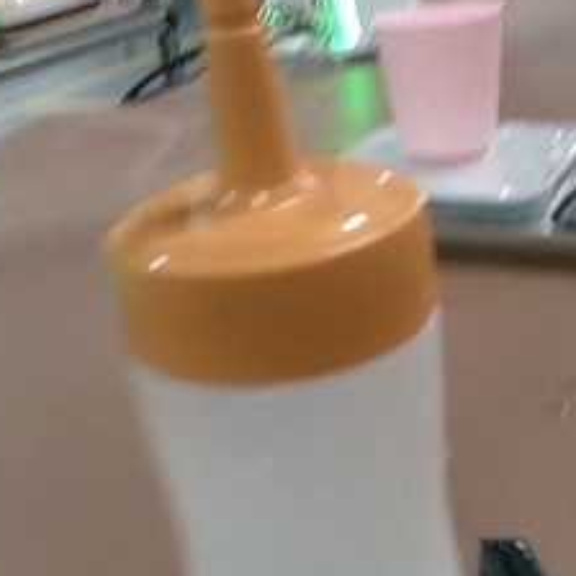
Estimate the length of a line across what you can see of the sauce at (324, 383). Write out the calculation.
True span ≈ 5.3 cm
Opposite edges: (138, 413), (443, 364)
Span in the image = sqrt((443 - 138)^2 + (413 - 364)^2) = 309 px
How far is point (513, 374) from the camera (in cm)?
41.7
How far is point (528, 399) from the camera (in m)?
0.398
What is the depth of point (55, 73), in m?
1.867
